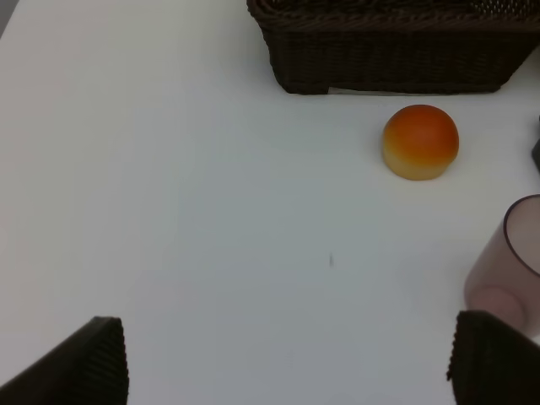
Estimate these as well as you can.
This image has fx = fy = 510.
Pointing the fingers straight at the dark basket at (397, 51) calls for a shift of 4.3 inches to the right and 0.9 inches up.
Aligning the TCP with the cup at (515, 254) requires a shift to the right.
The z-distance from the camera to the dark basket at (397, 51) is 18.3 inches.
